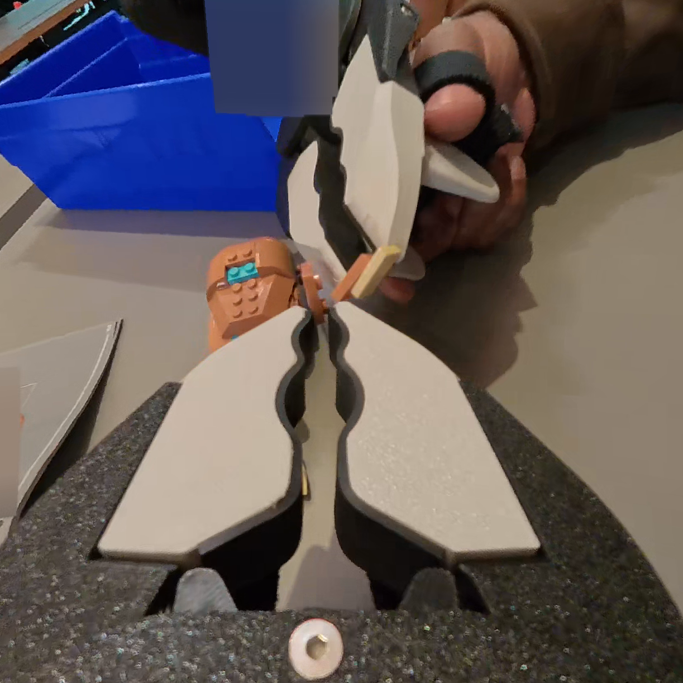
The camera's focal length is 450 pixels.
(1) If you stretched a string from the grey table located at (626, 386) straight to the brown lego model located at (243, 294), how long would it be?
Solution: ~17.0 cm
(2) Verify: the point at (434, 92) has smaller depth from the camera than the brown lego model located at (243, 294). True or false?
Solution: True
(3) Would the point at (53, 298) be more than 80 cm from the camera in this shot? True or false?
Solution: False
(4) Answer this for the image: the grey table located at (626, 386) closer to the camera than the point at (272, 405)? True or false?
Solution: False
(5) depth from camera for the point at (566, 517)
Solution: ~7.0 cm
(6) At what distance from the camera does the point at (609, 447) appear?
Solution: ~17.4 cm
